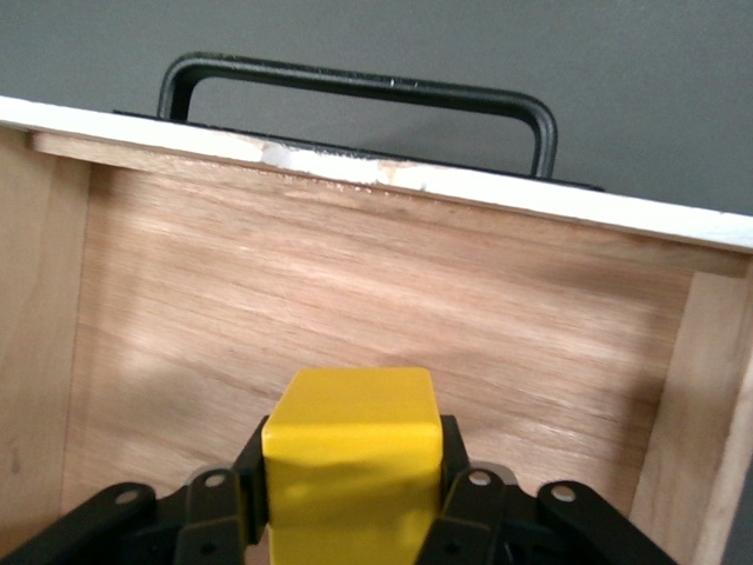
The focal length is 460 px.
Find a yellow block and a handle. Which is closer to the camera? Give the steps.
Yellow block: at (351, 438), depth ~ 12.4 cm
Handle: at (194, 67), depth ~ 18.9 cm
Compare the depths: 12.4 < 18.9
Answer: yellow block
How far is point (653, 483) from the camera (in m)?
0.197
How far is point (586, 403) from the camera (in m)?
0.210
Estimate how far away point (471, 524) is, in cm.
9.2
